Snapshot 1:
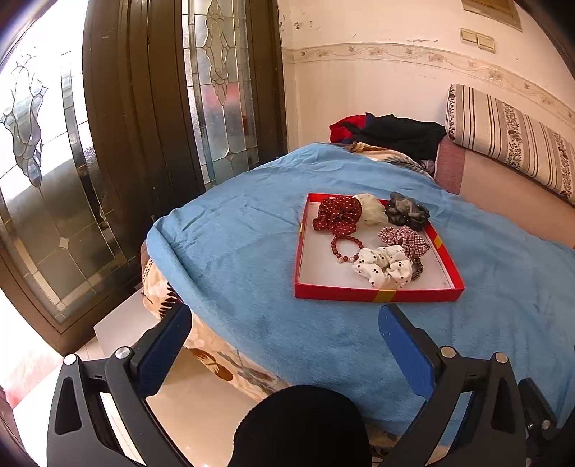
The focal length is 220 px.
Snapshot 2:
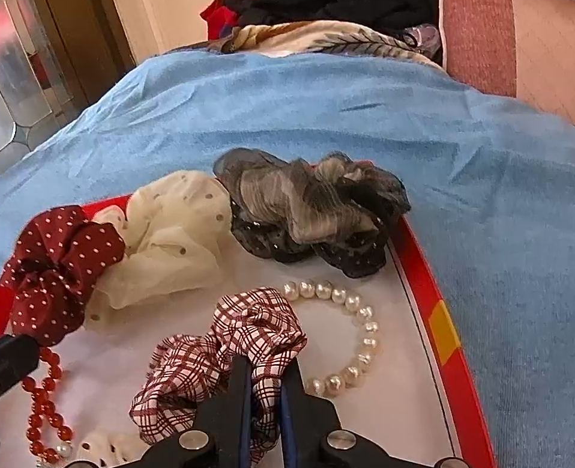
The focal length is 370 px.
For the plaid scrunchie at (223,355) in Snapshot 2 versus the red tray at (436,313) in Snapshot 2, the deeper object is the red tray.
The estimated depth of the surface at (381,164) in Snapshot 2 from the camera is 11.3 in.
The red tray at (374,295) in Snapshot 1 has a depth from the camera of 10.6 in.
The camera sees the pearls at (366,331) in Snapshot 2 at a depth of 6.5 in.
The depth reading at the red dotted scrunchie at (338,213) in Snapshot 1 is 14.6 in.
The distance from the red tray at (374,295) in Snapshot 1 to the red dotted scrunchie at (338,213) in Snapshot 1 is 6.2 in.
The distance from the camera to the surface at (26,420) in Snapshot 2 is 5.7 in.
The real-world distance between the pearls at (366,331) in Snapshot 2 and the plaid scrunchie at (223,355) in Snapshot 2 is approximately 2.9 in.
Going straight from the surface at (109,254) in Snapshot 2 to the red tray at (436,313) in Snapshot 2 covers 6.0 in.
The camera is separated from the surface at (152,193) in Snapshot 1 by 29.5 in.
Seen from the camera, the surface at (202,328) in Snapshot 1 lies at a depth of 13.5 in.
